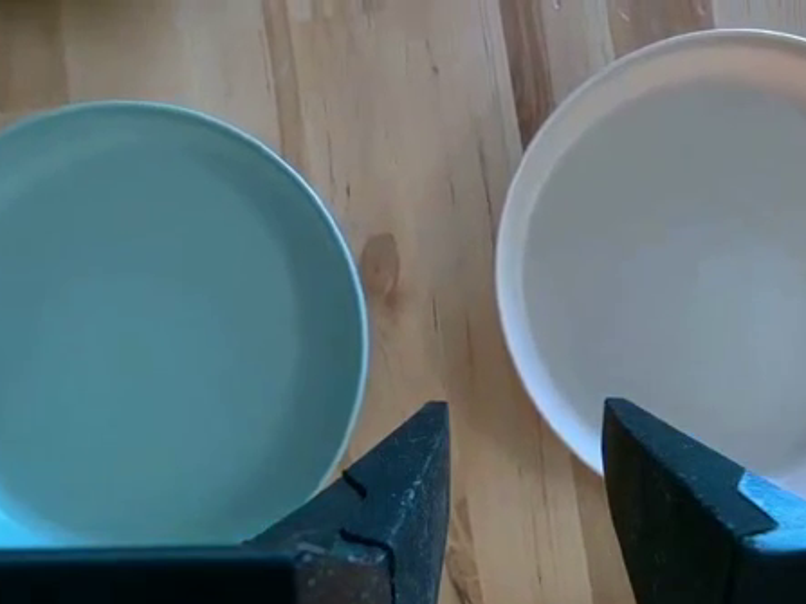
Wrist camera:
From the fingertips, the distance to the sage green plate @ 128,316 comes to 8 inches.
